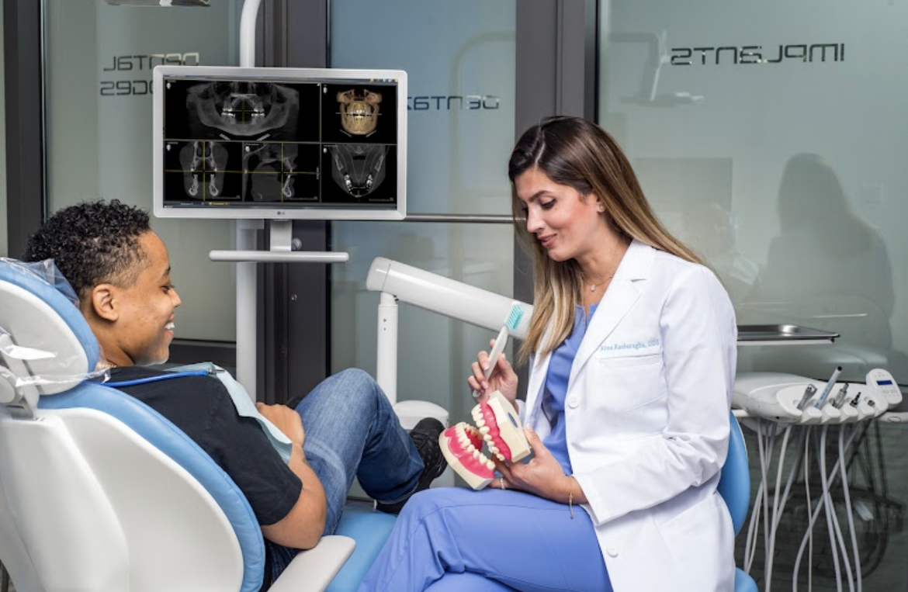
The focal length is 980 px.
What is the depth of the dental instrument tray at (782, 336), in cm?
235.5
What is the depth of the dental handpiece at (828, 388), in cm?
212.1
